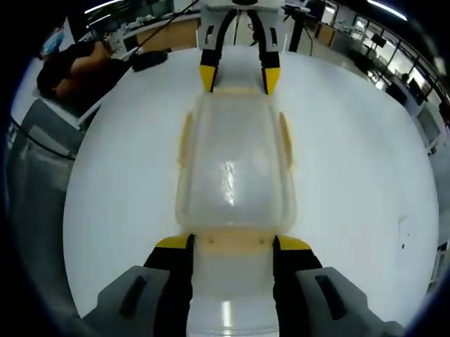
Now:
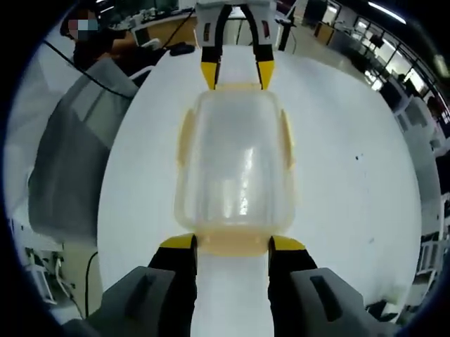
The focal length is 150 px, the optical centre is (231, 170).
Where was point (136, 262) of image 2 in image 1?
out of view
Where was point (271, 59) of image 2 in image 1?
moved
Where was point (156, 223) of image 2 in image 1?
out of view
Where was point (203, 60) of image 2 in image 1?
moved
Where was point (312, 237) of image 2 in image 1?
out of view
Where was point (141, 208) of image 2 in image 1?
out of view
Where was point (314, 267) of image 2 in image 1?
on the gripper
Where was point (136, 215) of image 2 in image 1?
out of view
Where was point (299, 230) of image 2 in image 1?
out of view
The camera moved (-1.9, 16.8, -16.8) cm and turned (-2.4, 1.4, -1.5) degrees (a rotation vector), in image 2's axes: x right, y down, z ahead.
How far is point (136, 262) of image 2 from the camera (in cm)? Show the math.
In image 1: out of view, so can't triangulate
Depth ≈ 18.4 cm
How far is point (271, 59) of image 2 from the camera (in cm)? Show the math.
In image 1: it moved, so can't triangulate
Depth ≈ 14.2 cm
